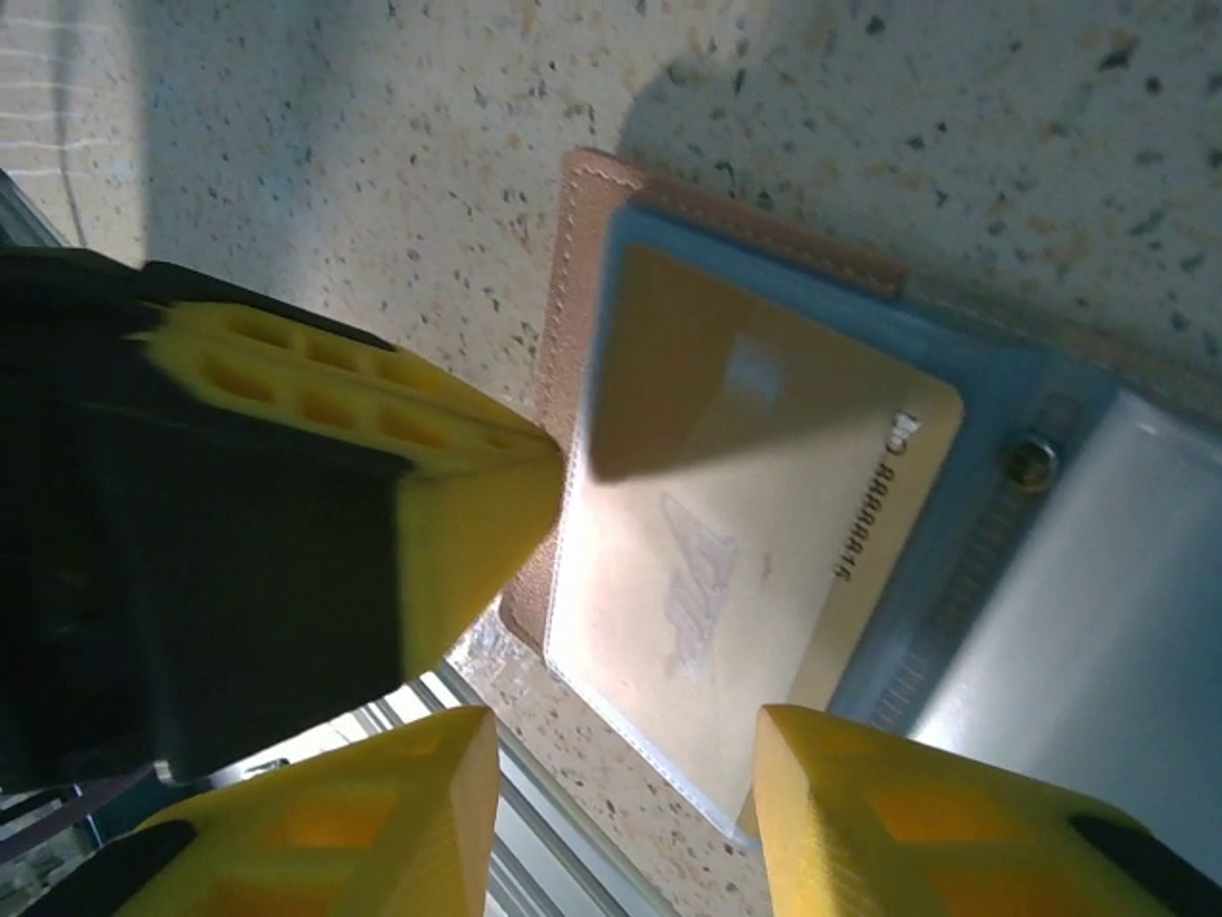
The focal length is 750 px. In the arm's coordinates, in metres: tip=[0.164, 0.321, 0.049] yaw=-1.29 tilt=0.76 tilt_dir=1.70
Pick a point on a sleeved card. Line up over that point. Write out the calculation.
Sleeved card: pixel (747, 554)
Spot straight below the gripper: (754, 646)
Gap right in the picture ≈ -0.002 m
Gap up in the picture ≈ 0.015 m
Picture right, in the arm's axes = (cos(yaw), sin(yaw)) = (cos(-1.29), sin(-1.29)) = (0.277, -0.961)
Picture up, in the arm's axes = (-sin(yaw), cos(yaw)) = (0.961, 0.277)
Move = gap right × picture right + gap up × picture up = -0.002 × (0.277, -0.961) + 0.015 × (0.961, 0.277) = (0.014, 0.006) m
Target = tip + move = (0.164, 0.321) + (0.014, 0.006) = (0.178, 0.327) m
Distance to move = √(0.014² + 0.006²) = 0.015 m
Already lined up (within 0.02 m)? 0.015 < 0.02, so yes
